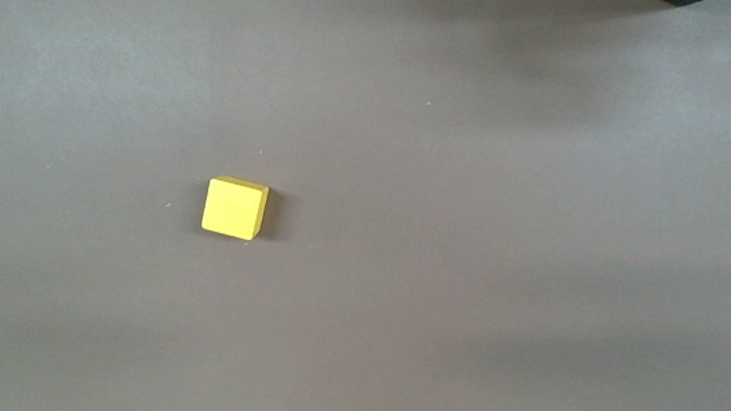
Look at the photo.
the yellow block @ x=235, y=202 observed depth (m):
0.50
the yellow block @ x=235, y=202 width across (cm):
5
